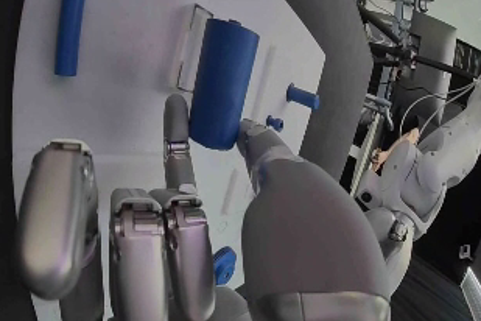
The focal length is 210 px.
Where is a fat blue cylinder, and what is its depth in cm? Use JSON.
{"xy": [228, 50], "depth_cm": 10.5}
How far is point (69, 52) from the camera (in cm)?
9.7
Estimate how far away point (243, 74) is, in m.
0.112
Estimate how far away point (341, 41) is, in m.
0.358
